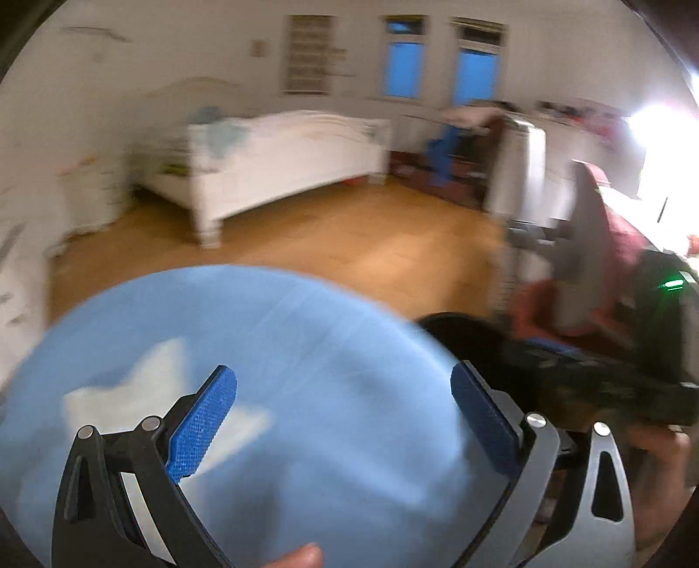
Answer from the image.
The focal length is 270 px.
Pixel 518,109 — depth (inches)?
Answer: 77.7 inches
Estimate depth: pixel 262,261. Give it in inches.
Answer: 52.8 inches
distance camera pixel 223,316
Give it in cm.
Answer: 26.1 centimetres
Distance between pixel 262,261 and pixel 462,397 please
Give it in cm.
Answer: 134.5 centimetres
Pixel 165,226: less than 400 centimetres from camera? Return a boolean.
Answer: true
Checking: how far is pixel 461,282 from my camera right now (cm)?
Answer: 136.8 centimetres
